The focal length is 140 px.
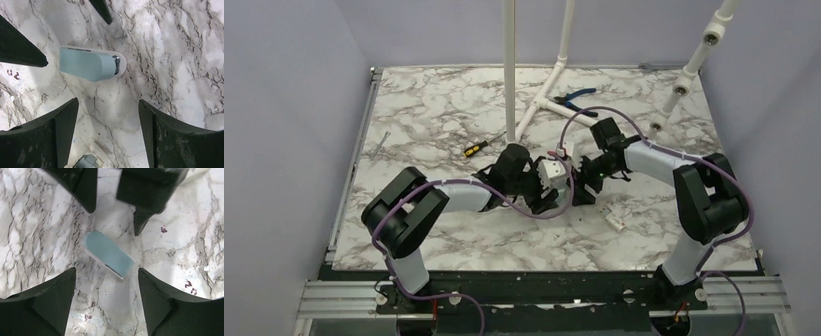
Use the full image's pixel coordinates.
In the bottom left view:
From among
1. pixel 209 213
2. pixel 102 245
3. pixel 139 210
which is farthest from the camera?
pixel 209 213

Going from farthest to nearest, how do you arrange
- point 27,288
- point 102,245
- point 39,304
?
point 27,288, point 102,245, point 39,304

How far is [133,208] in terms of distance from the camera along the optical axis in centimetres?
19.4

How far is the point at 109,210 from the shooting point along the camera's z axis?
0.193 metres

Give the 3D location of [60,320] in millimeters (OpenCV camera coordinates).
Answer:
(-40, 51, 104)

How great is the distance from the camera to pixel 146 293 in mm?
116

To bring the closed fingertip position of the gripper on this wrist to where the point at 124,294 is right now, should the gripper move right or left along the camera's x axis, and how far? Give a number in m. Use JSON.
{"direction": "right", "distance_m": 0.021}

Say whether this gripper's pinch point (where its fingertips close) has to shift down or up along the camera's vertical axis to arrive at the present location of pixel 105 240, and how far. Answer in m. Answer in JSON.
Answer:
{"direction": "up", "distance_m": 0.032}

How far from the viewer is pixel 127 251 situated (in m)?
0.184

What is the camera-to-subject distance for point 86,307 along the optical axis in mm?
172

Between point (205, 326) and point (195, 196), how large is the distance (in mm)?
208

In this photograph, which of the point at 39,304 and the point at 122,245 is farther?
the point at 122,245

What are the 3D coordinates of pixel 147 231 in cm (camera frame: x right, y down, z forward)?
(4.7, -3.1, 18.9)

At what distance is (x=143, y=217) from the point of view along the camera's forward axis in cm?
11.6

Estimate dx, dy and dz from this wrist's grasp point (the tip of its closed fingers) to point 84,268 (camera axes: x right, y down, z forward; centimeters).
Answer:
(-3.0, 0.0, 3.0)

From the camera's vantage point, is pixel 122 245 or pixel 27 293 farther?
pixel 122 245

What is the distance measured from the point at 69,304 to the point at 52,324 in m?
0.035

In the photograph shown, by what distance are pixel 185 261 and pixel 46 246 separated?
0.188 meters

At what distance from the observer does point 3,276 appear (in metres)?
0.175

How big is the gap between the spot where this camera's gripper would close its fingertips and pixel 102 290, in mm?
39

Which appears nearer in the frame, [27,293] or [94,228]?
[27,293]

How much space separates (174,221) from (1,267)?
0.793ft

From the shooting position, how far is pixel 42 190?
0.196 metres

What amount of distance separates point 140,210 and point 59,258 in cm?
12.3

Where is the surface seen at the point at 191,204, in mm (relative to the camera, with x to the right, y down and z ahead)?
(114, -72, 197)

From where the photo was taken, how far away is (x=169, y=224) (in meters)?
0.192

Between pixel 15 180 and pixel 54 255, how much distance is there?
0.416 ft
